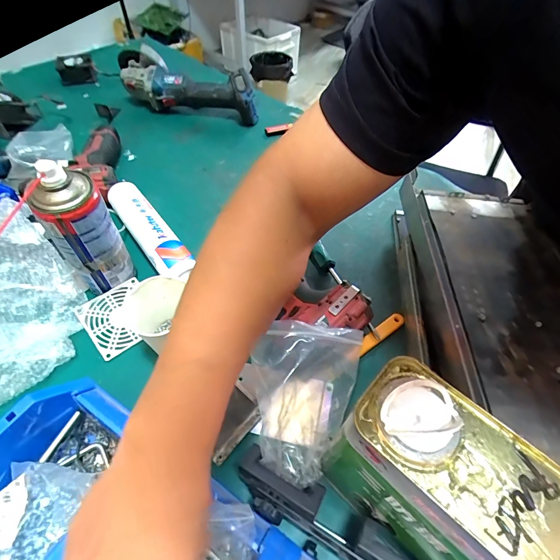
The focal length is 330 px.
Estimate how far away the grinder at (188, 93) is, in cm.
69.8
